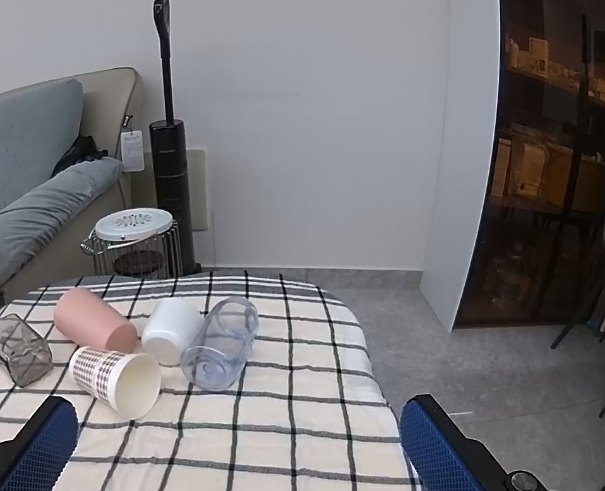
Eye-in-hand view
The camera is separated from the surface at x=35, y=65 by 113 centimetres.
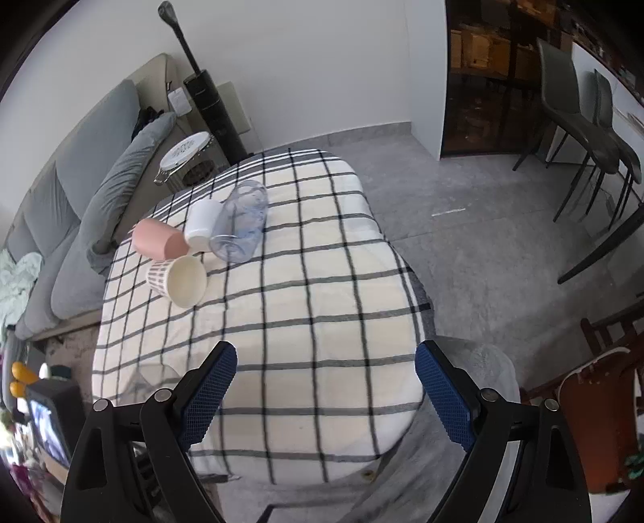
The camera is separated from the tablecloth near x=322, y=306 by 29 centimetres.
